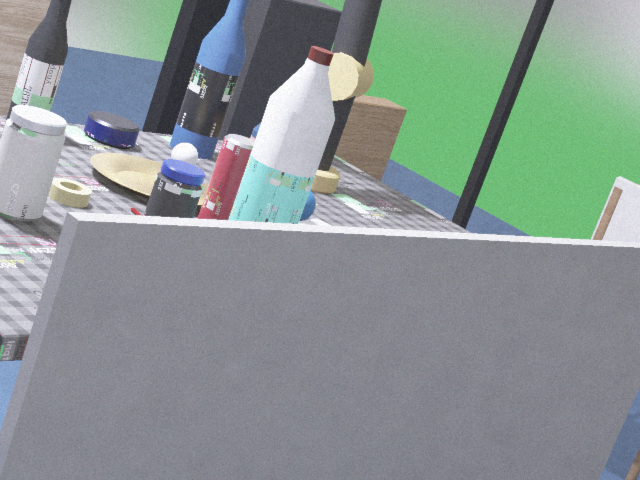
How far into the scene is the ball at (x=185, y=153), counting from the camera? Give it in m. Leave out the unit.
2.17

From the ball at (x=185, y=153), how far is point (x=270, y=190)? Give it in m. Leave out the unit.
0.47

Work out whether the bottle at (x=288, y=146) or point (x=340, y=41) is the more distant one.
point (x=340, y=41)

What's the z-distance of point (x=270, y=190) from the camera? Give it in m. Leave out the unit.
1.74

For point (x=27, y=85) and the jar at (x=29, y=161), whose distance to the camera is larger?
point (x=27, y=85)

distance from camera to point (x=132, y=150)? Give it in m. Leave out the unit.
2.21

what is distance of point (x=254, y=157) to the camera
Give it in m. Leave out the unit.
1.75

What depth does the camera see point (x=559, y=240) at? Give it in m. Leave out the unit.
1.89

